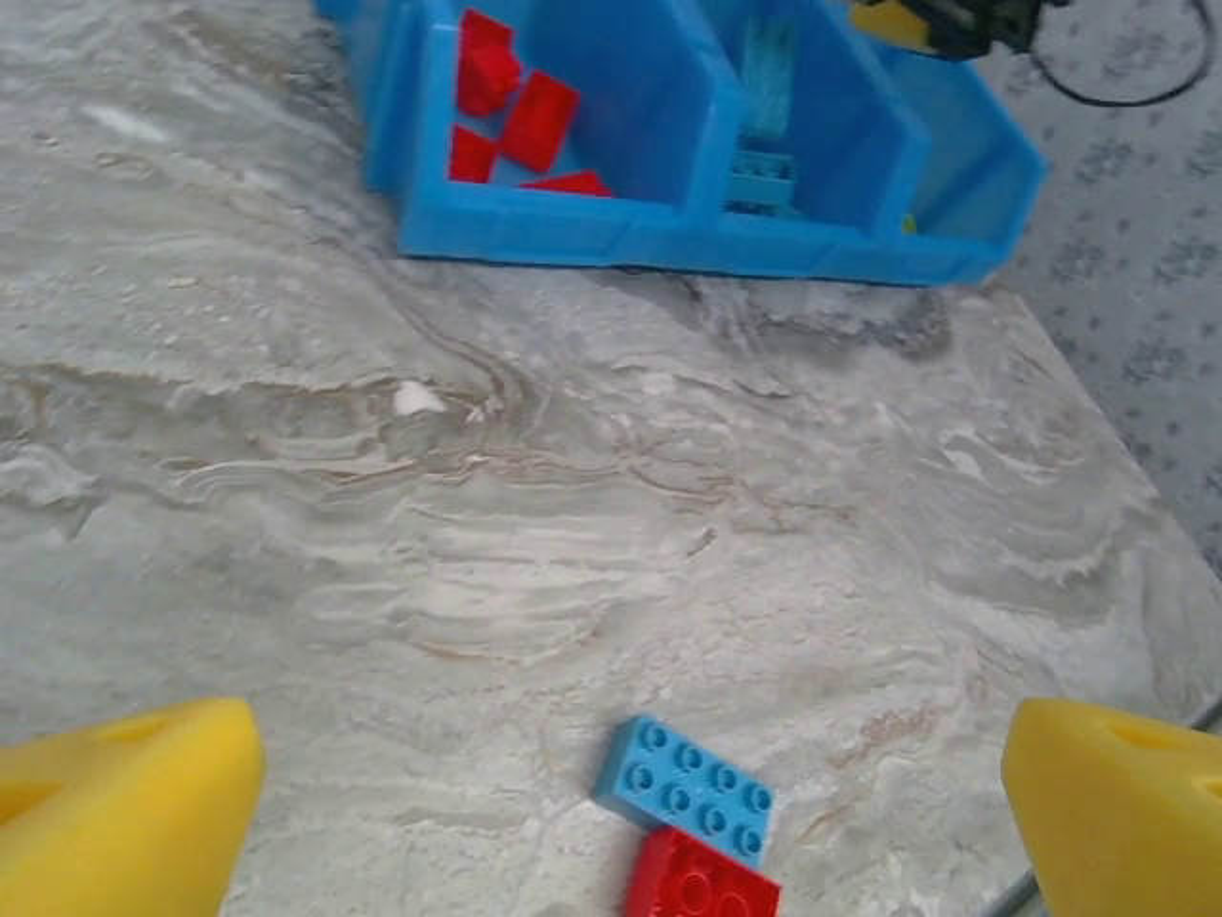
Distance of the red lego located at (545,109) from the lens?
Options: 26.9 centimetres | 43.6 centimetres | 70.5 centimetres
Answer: 43.6 centimetres
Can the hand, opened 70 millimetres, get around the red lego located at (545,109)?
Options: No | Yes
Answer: Yes
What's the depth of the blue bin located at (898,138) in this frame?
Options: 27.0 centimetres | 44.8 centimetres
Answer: 44.8 centimetres
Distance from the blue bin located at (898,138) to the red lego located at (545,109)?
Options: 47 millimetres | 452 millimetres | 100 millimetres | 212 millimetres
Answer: 212 millimetres
